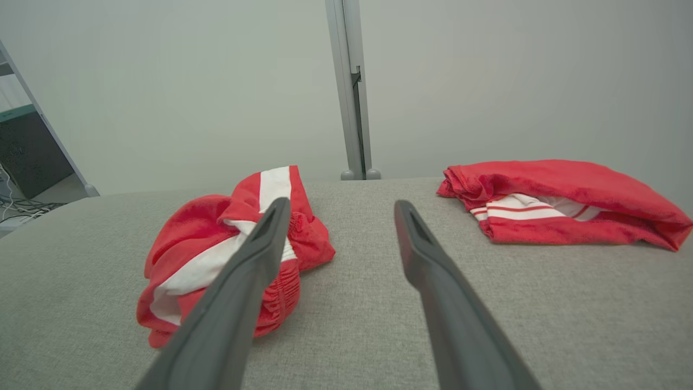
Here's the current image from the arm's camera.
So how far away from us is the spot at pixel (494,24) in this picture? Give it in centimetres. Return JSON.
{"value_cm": 49.9}
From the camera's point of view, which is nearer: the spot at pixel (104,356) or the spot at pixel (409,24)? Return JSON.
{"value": "spot at pixel (104,356)"}
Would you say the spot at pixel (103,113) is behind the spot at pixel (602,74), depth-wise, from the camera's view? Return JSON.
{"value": true}
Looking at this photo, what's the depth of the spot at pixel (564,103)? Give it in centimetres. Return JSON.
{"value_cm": 54.6}
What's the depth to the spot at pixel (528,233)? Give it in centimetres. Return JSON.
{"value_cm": 25.0}
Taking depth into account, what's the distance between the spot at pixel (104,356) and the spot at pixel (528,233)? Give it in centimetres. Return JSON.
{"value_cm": 38.8}
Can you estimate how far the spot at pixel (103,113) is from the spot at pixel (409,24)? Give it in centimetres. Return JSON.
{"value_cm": 88.3}
